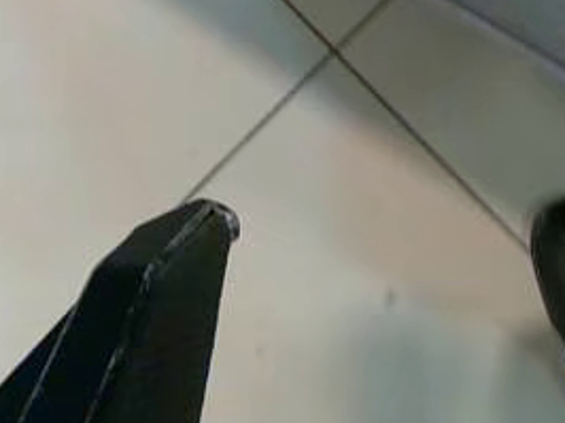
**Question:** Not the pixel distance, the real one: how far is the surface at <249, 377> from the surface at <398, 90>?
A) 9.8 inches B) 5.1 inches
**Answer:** A) 9.8 inches

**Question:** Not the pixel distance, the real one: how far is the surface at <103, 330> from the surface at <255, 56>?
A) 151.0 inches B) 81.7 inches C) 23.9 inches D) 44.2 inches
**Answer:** C) 23.9 inches

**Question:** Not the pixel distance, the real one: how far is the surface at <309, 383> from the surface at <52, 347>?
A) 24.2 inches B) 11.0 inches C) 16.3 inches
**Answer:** A) 24.2 inches

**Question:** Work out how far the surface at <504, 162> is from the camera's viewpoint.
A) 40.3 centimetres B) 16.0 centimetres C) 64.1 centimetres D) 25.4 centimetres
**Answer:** C) 64.1 centimetres

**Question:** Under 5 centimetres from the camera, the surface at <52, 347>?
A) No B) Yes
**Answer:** A) No

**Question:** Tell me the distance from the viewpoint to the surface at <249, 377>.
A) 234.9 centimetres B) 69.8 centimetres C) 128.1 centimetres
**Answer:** B) 69.8 centimetres

